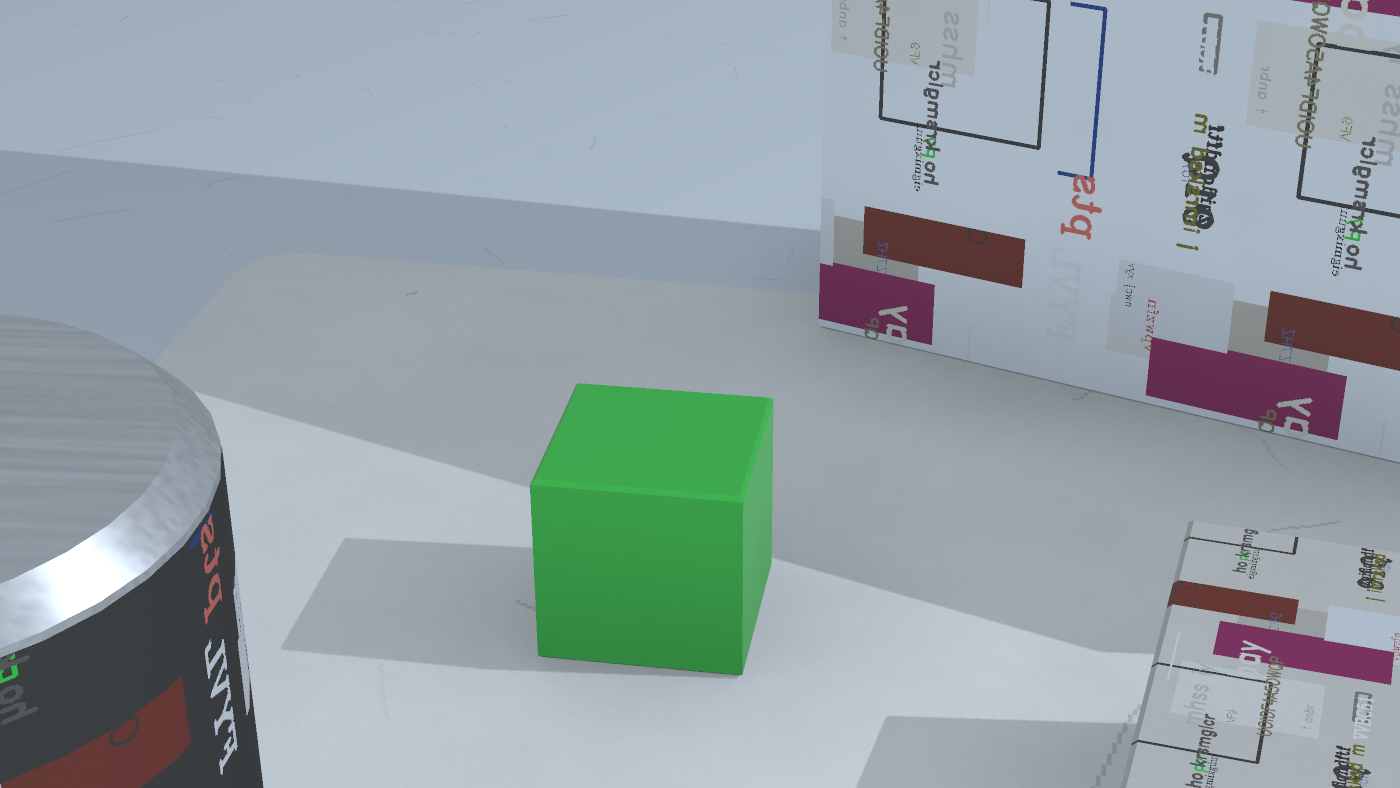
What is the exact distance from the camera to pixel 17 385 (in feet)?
0.794

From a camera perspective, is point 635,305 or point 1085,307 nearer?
point 1085,307

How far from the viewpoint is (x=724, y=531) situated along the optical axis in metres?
0.368

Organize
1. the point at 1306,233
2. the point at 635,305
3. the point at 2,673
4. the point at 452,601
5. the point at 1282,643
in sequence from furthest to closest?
the point at 635,305
the point at 1306,233
the point at 452,601
the point at 1282,643
the point at 2,673

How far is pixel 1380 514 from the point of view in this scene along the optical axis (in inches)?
16.84

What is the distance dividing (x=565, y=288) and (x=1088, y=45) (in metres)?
0.140

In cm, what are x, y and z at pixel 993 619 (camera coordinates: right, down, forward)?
(5.2, 4.0, 39.7)

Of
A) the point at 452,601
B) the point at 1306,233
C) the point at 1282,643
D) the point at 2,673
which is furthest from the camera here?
the point at 1306,233

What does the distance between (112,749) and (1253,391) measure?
0.290 m

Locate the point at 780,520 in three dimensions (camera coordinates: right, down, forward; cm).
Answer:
(1.5, 2.4, 42.7)

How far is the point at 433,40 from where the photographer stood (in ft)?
2.192

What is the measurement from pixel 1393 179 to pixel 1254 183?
0.026 metres

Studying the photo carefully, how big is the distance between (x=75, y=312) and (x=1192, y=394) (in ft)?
0.811

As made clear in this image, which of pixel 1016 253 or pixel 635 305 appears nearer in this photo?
pixel 1016 253

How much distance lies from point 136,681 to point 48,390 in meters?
0.039

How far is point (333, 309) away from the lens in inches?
20.00

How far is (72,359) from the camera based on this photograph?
0.811ft

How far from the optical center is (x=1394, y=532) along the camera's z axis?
1.384ft

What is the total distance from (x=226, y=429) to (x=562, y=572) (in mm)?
112

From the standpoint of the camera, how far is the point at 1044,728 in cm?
36.9

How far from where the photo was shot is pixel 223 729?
237 mm

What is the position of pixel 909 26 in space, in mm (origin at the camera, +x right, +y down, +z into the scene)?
(42, -74, 456)
